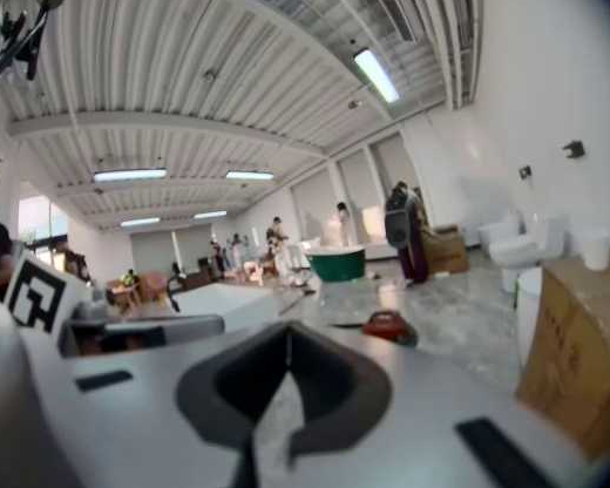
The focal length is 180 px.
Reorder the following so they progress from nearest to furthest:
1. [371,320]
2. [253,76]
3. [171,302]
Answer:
[371,320], [171,302], [253,76]

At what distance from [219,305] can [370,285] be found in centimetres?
206.7

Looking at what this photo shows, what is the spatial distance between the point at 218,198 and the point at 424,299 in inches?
231.47

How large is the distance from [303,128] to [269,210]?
3.18 metres

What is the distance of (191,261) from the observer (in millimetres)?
5704

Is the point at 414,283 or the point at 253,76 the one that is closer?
the point at 253,76

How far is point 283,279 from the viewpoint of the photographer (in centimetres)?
402.4

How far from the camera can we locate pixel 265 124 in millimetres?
2545

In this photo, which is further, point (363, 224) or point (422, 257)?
point (363, 224)

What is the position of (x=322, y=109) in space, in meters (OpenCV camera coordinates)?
(0.322, -2.203, 2.479)

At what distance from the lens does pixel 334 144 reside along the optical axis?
12.467ft

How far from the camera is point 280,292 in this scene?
320.9 cm

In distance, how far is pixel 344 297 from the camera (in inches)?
92.70

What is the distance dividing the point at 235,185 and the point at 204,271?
223.2 cm

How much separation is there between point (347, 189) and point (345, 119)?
1627 mm

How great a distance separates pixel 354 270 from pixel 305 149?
2.62 metres

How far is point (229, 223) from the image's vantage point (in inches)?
234.02

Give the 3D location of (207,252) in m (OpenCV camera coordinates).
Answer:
(-3.729, 0.364, 6.145)

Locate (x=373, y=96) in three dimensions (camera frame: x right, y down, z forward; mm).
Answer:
(1094, -2206, 2131)

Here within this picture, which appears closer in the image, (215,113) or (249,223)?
(215,113)

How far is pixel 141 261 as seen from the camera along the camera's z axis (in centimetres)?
455.0

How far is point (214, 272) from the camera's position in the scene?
19.491ft

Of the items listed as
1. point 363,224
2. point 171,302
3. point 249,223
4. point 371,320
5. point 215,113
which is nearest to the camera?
point 371,320
